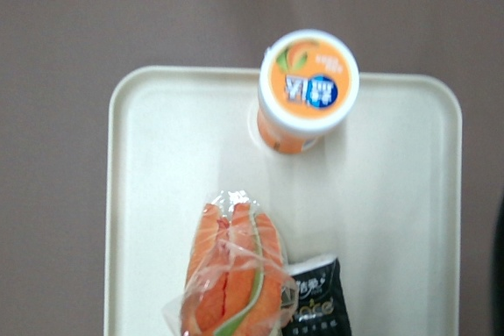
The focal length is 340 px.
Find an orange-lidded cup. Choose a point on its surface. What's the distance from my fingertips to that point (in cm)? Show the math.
Where the fingertips would meet: at (234, 327), depth ≈ 15.5 cm
Orange-lidded cup: at (308, 74), depth ≈ 17.8 cm
Forward = object depth - fingertip depth = 17.8 - 15.5 = 2.3 cm
Right of the fingertips ≈ 3.8 cm
Down from the fingertips ≈ -12.6 cm
Distance = √(forward² + right² + down²) = √(2.3² + 3.8² + (-12.6)²) = 13.4 cm
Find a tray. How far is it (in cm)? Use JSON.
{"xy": [371, 196], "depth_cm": 26.1}
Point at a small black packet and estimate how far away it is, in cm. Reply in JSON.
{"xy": [318, 328], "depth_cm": 22.9}
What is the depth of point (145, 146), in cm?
25.6
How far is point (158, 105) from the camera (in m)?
0.257
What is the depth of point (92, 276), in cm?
25.7
